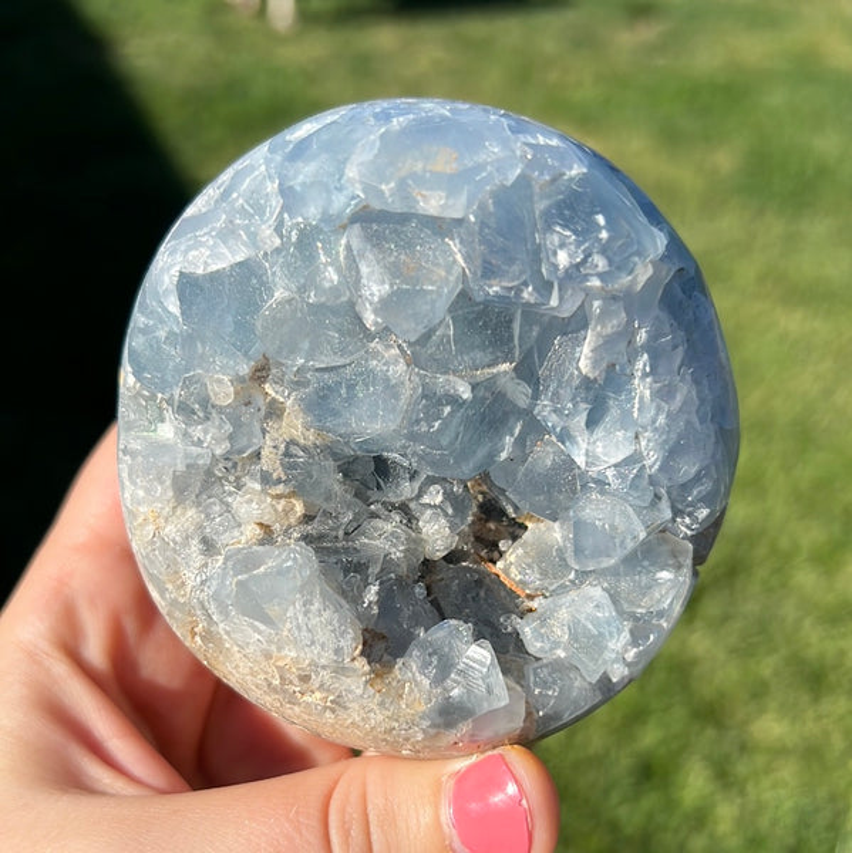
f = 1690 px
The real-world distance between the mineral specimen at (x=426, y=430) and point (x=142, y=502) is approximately 4.8 cm.
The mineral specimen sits 22.7 cm from the camera.
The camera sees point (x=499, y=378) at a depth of 22.7 cm.
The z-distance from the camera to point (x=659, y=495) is 23.5 cm.
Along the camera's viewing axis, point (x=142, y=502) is 24.7 cm out.
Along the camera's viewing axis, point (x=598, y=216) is 23.1 cm out.
